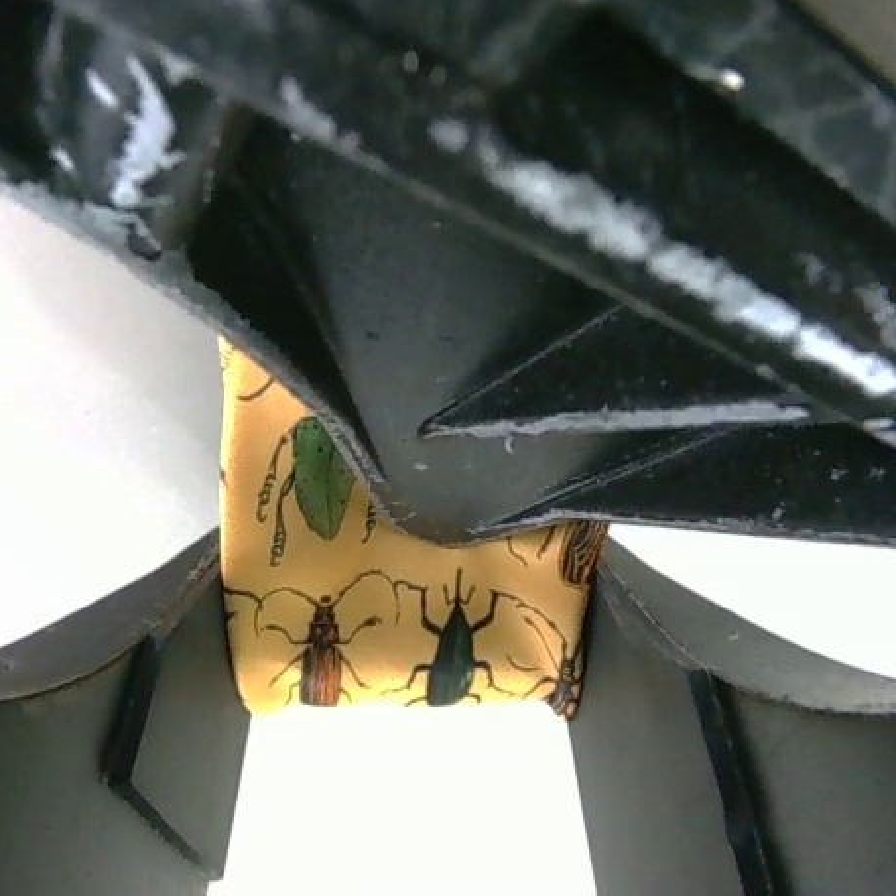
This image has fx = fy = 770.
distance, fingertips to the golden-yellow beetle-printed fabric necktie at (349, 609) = 0.036 m
